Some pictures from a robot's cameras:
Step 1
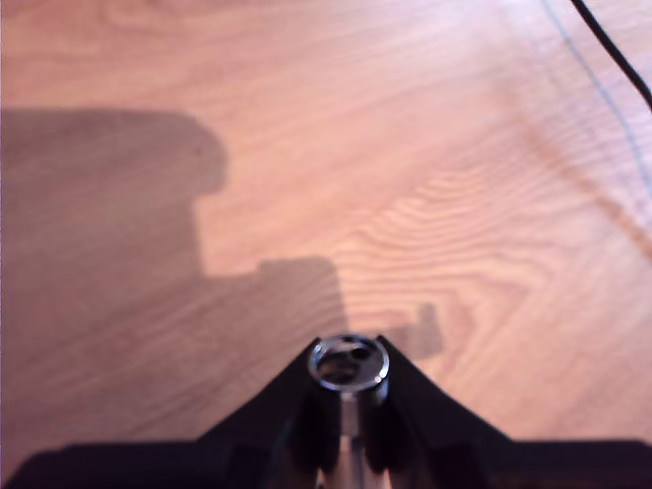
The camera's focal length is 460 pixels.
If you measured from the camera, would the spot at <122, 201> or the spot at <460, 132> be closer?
The spot at <122, 201>
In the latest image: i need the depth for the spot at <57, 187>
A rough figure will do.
0.16m
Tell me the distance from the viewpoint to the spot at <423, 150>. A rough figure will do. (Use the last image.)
0.20m
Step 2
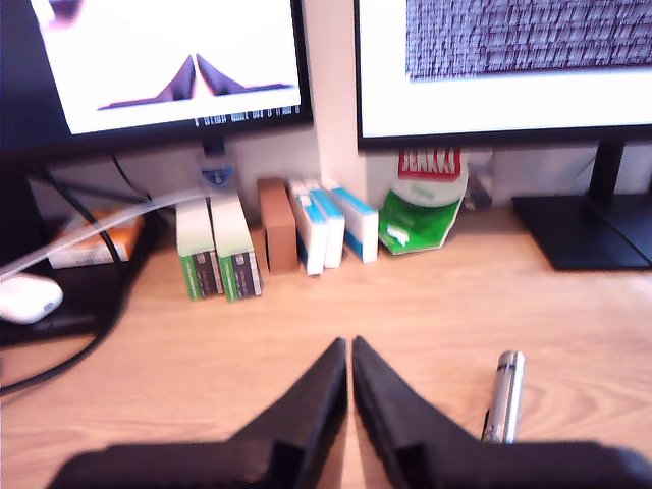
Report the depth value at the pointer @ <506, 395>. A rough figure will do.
0.28m
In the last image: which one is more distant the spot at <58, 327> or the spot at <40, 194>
The spot at <40, 194>
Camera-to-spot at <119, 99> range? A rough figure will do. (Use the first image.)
0.17m
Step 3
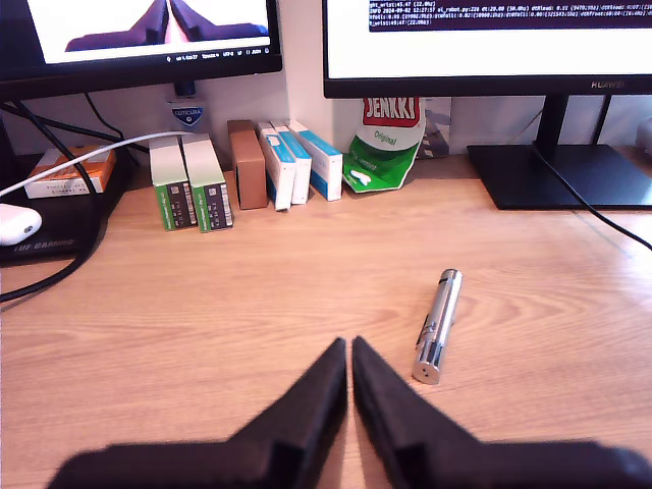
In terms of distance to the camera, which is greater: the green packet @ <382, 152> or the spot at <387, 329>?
The green packet @ <382, 152>
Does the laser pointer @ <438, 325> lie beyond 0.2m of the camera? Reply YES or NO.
YES
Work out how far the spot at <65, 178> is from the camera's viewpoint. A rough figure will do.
0.48m
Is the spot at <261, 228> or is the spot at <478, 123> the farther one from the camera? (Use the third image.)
The spot at <478, 123>
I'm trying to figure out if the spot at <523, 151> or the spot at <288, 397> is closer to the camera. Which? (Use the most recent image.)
The spot at <288, 397>
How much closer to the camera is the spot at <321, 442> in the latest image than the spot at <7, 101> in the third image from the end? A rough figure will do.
0.08m
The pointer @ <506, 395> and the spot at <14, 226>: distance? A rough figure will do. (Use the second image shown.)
0.49m
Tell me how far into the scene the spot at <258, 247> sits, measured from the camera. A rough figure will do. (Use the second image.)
0.51m
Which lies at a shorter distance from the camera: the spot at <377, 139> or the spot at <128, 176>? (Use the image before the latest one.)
The spot at <377, 139>
